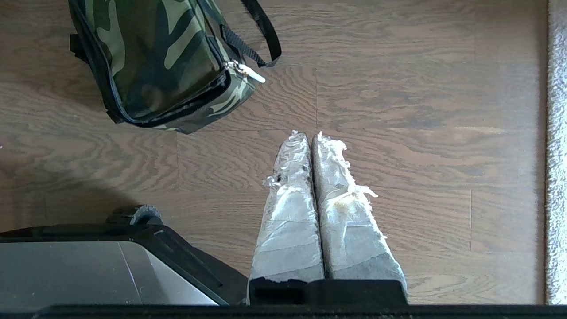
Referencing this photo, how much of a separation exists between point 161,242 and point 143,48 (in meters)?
0.294

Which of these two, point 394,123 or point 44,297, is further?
point 394,123

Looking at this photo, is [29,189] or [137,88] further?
[29,189]

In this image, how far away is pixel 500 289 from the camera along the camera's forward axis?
59.0cm

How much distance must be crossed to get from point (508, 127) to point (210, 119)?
592mm

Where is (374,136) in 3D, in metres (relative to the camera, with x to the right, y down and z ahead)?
(0.182, -0.053, 0.585)

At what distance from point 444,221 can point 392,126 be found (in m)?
0.222

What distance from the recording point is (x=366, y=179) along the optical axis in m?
0.589

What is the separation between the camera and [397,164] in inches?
22.97

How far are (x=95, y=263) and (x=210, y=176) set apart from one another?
0.276m

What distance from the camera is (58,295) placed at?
37.9cm

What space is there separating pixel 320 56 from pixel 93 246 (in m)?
0.507

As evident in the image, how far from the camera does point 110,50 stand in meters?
0.455

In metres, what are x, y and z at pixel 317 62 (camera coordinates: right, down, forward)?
(0.068, -0.206, 0.587)

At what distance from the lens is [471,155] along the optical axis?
0.573 metres

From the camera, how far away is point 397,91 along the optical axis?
22.75 inches

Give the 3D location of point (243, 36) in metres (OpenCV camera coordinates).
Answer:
(-0.087, -0.264, 0.597)

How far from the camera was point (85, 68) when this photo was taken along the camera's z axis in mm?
618

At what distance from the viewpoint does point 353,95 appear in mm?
584

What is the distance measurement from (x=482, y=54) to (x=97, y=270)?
755 mm
